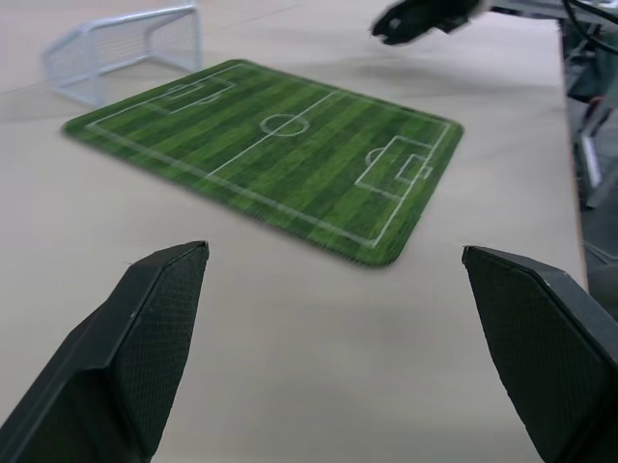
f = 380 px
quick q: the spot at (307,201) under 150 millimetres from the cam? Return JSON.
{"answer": false}

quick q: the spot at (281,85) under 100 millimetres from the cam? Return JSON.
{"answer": false}

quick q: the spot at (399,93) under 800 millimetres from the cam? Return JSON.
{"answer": true}

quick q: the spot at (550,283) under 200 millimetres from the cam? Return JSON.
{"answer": true}

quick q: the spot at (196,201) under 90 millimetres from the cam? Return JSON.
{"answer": false}

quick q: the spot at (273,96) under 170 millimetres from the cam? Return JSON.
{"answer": false}

